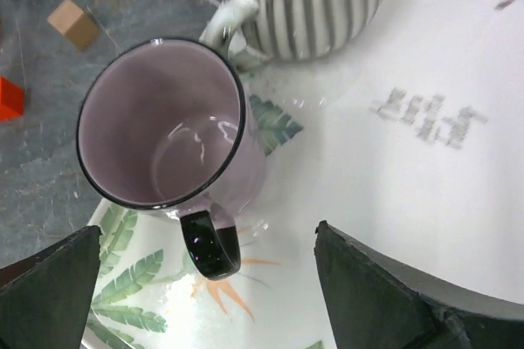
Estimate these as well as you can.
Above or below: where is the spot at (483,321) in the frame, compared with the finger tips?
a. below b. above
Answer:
a. below
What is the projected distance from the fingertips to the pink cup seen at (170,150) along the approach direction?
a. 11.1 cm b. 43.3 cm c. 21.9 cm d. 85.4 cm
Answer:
a. 11.1 cm
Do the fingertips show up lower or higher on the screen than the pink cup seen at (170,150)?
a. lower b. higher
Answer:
a. lower
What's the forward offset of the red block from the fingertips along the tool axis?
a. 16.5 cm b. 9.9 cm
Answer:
a. 16.5 cm
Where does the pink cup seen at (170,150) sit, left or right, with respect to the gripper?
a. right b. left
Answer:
b. left
